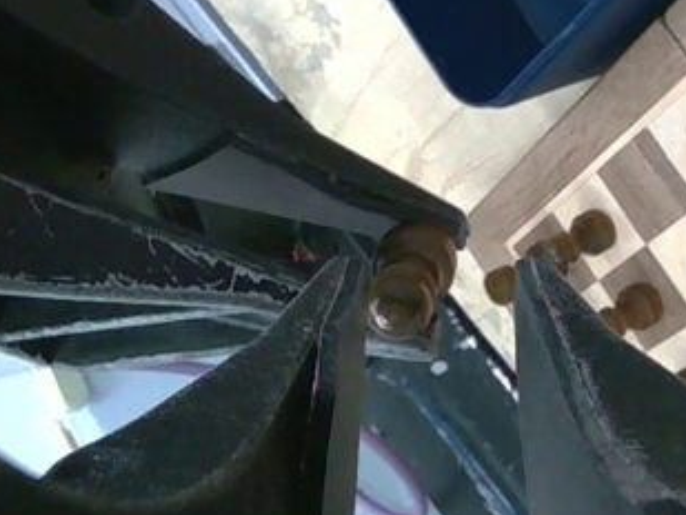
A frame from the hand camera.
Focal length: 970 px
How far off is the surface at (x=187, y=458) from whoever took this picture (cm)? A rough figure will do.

7

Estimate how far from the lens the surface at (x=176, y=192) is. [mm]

178

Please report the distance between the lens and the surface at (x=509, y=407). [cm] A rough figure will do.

45

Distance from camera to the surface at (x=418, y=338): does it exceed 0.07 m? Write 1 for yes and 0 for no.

1

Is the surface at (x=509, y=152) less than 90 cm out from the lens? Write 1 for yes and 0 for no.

1

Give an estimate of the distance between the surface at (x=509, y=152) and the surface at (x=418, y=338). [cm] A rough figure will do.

24

